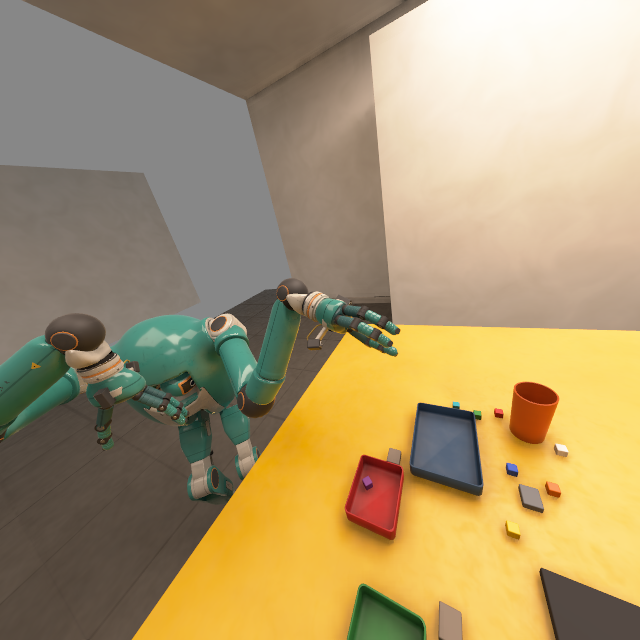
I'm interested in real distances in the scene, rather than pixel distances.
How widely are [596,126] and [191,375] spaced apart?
8.619ft

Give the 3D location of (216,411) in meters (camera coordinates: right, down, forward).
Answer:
(-0.426, 0.376, 0.933)

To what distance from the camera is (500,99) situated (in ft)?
4.981

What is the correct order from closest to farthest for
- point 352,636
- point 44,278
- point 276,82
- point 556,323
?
point 352,636
point 556,323
point 276,82
point 44,278

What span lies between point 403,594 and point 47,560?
6.632 feet

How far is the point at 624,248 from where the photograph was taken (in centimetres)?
157.5

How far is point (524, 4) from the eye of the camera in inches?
51.99

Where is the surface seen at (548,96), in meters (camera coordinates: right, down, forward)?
(1.439, -1.407, 1.429)

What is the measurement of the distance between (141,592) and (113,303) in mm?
4980

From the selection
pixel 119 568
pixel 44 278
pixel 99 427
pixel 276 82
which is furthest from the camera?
pixel 44 278

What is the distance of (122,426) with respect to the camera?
2115 mm

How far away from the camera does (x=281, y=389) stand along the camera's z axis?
2.130m

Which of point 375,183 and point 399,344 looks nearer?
point 399,344

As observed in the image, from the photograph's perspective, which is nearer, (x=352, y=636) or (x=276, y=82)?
(x=352, y=636)

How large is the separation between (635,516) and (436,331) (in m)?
0.724

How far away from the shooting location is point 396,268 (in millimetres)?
2305

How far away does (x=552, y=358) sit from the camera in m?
0.770

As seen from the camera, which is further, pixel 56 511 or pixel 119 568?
pixel 56 511

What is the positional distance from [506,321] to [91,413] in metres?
4.270

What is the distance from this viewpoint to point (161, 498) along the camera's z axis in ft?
4.646

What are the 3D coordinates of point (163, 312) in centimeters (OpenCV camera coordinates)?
(-363.3, -17.4, 526.6)

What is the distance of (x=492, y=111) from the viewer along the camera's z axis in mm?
1557

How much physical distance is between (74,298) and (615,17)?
21.813 feet
